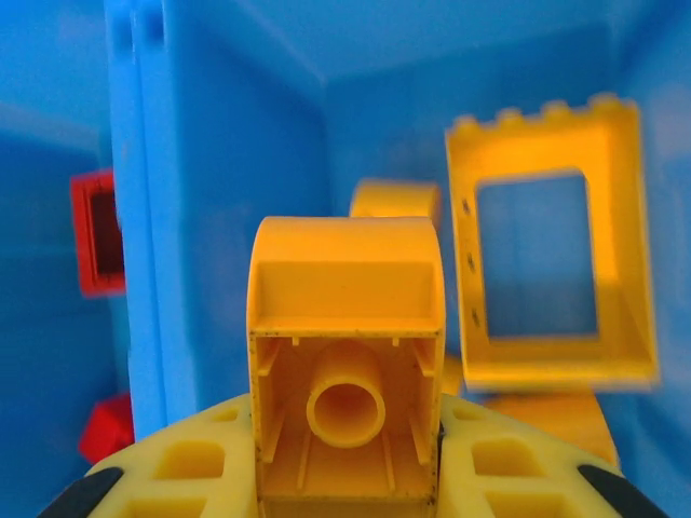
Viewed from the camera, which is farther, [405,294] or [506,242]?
[506,242]

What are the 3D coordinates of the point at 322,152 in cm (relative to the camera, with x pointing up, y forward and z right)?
(5.2, 20.6, -0.9)

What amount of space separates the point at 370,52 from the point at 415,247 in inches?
5.98

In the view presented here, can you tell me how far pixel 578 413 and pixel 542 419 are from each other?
0.013 metres

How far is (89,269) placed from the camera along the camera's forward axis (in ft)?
0.752

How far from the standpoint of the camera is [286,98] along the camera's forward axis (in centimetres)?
17.8

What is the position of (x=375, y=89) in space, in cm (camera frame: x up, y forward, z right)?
(8.2, 20.2, 1.7)

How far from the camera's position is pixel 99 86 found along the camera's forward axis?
20.4 cm

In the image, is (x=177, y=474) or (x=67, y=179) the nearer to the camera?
(x=177, y=474)

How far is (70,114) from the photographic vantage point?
0.223m

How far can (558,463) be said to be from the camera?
6.2 cm

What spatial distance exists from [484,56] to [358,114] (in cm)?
6.1

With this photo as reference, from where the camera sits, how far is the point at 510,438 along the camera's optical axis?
68 mm

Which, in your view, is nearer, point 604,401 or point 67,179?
point 604,401

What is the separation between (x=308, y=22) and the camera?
16.4 centimetres

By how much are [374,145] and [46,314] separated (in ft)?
0.652

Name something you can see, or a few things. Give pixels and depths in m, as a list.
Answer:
- orange-yellow brick (346,356): 0.068 m
- blue bin (216,216): 0.130 m

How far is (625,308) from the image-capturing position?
16.4 cm
